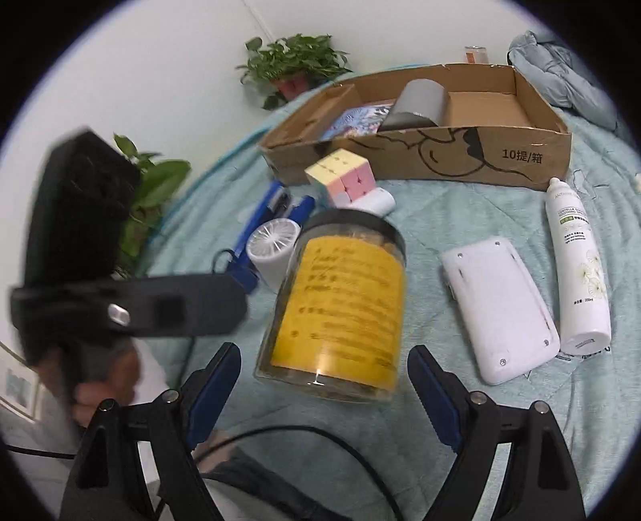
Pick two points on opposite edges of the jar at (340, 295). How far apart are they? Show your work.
True size ≈ 7.0 cm
Endpoints: (280, 289), (404, 302)
Apparent size = √((404 - 280)² + (302 - 289)²) = 125 px
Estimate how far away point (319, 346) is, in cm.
10.7
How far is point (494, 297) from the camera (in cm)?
13.7
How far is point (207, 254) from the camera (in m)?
0.365
